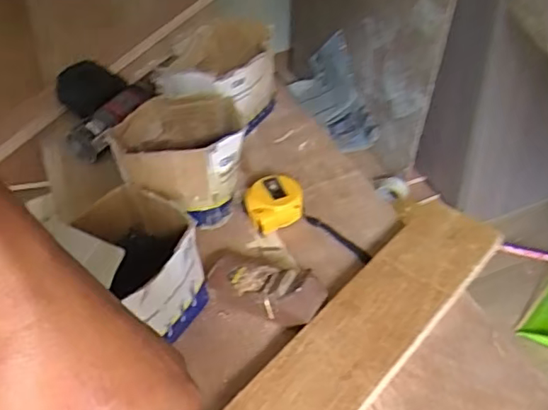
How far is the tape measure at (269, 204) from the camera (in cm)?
61.7
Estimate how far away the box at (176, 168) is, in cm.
63.4
